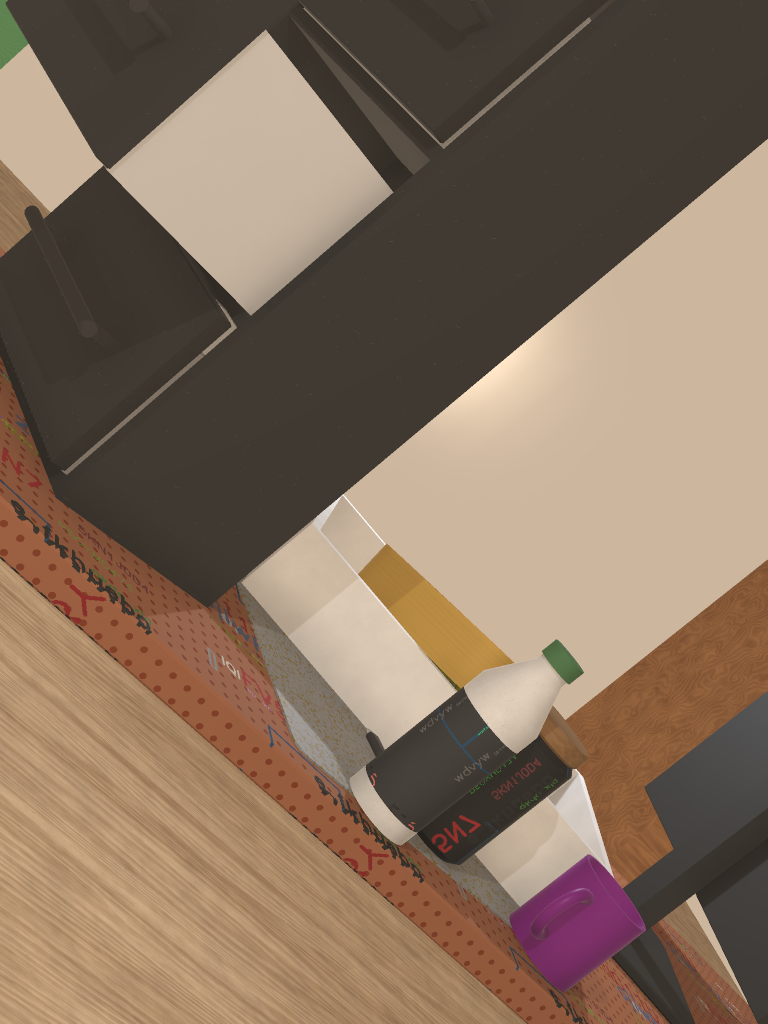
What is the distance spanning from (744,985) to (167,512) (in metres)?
0.675

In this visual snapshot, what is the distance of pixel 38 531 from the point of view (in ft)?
2.702

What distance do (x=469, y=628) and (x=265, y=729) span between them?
0.978ft

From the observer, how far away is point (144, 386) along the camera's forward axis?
2.909 ft

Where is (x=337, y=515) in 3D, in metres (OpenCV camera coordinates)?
(-0.045, 0.003, 1.375)

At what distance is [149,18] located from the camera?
79.0 centimetres

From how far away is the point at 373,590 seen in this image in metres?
1.236

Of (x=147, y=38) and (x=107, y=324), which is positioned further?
(x=107, y=324)

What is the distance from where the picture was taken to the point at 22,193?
513.7 centimetres

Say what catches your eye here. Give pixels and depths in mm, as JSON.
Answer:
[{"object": "tray", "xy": [431, 619], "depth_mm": 1196}, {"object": "mug", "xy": [576, 923], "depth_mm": 1065}]

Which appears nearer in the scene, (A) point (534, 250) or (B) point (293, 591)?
(A) point (534, 250)

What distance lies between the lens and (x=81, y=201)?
1.035 meters

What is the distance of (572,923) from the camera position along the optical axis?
1.066m

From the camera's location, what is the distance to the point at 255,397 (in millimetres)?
907

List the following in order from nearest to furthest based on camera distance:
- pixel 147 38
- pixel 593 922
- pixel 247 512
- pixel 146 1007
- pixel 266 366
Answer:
pixel 147 38, pixel 266 366, pixel 247 512, pixel 593 922, pixel 146 1007

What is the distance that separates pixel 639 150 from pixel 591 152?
3.6cm

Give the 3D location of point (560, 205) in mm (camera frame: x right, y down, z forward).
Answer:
(114, -198, 911)

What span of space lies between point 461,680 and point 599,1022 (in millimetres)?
290
